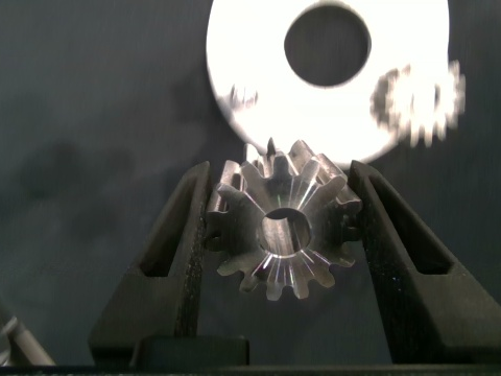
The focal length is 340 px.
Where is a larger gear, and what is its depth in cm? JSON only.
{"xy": [283, 205], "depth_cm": 10.0}
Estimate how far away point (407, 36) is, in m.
0.188
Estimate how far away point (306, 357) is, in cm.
25.2
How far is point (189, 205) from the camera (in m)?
0.101
